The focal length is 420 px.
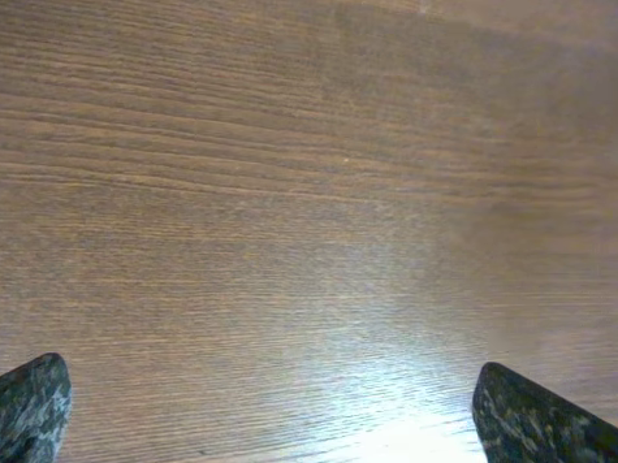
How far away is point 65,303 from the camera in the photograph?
19.0cm

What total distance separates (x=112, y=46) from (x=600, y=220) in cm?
31.9

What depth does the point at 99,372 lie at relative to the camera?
0.197 meters

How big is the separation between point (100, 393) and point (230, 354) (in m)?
0.065

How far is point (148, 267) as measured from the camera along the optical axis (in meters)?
0.202

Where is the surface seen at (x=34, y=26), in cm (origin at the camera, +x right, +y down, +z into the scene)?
(-12.2, -9.1, 17.8)

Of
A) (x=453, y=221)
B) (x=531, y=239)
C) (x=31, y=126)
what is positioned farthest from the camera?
(x=531, y=239)

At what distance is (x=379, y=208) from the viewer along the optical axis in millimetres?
241

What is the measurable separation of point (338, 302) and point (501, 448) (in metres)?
0.150

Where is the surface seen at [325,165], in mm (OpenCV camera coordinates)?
(9, -35, 229)

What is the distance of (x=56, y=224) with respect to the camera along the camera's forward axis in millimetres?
187

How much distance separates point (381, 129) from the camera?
0.239 metres

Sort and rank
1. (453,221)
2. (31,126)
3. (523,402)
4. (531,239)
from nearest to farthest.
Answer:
(523,402) < (31,126) < (453,221) < (531,239)

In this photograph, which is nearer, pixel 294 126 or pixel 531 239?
pixel 294 126

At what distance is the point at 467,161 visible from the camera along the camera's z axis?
25.9 centimetres

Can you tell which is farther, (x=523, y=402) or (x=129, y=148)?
(x=129, y=148)

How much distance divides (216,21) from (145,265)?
0.125m

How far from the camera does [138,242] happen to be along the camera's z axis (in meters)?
0.199

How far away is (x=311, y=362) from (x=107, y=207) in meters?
0.134

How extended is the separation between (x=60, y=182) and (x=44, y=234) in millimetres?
25

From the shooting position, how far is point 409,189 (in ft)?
0.811

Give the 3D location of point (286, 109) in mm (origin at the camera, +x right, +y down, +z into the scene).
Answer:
(-12, -63, 220)

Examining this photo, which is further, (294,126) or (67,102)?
(294,126)
